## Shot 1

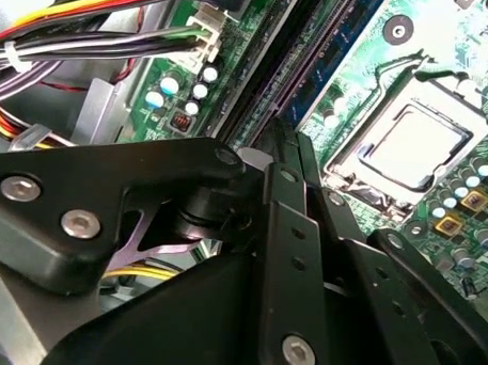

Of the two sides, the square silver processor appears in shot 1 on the right.
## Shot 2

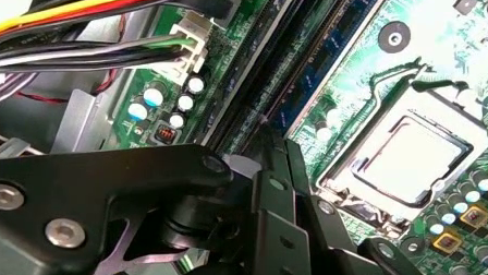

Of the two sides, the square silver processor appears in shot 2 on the right.
